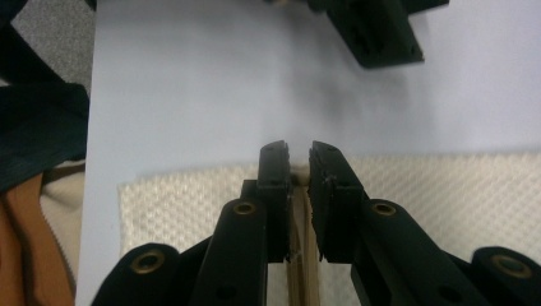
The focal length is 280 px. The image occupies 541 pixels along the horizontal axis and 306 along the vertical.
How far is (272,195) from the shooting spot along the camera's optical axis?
71 mm

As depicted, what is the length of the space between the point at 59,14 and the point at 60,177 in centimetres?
89.4

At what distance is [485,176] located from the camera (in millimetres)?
129

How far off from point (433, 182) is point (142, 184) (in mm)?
135

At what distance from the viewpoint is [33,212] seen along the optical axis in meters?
0.190

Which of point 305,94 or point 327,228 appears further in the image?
point 305,94

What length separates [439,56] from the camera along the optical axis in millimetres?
149

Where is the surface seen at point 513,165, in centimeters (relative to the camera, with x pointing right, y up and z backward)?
(11.5, -0.5, -13.0)

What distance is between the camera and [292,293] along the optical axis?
0.118 meters

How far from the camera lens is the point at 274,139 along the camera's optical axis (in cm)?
13.8

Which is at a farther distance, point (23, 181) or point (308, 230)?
point (23, 181)

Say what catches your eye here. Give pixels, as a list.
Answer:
- mesh (445,191)
- tan strap (297,254)

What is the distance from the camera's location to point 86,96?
12.69 inches

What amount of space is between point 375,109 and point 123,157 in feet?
0.423

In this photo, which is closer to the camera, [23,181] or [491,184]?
[491,184]

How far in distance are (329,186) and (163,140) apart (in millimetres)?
97

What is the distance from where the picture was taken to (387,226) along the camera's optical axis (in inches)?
2.38

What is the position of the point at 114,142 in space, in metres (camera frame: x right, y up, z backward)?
(-0.077, 0.006, -0.137)
